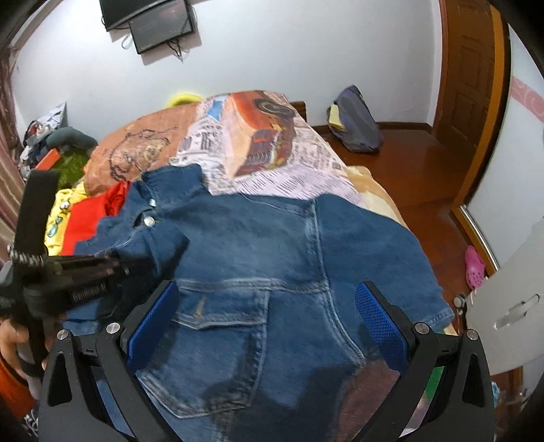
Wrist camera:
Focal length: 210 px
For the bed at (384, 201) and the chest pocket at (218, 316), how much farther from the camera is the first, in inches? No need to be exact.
5
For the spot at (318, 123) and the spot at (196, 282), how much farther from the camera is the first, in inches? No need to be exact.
47
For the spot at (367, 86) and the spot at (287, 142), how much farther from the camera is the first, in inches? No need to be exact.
27
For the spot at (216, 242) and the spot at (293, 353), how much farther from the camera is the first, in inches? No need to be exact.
4
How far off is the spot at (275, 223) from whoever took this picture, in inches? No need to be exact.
10
